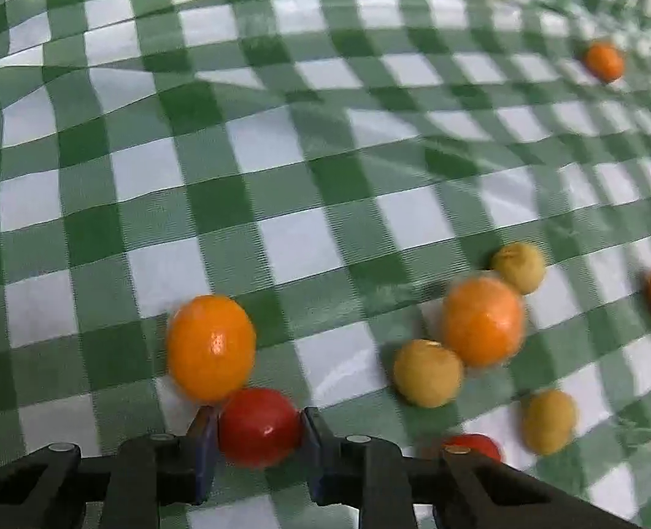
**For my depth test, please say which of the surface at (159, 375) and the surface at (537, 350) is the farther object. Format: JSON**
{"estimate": "surface at (537, 350)"}

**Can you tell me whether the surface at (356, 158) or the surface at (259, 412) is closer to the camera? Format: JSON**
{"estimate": "surface at (259, 412)"}

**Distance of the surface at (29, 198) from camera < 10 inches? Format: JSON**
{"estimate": true}

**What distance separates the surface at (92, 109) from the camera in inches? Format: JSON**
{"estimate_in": 8.3}

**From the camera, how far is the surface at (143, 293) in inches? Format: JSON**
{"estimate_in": 7.2}

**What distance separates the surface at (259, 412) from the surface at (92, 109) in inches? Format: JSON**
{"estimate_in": 7.2}

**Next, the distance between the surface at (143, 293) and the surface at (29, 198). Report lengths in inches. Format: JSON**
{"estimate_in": 3.1}

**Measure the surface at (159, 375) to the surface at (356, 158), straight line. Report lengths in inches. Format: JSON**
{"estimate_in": 5.5}

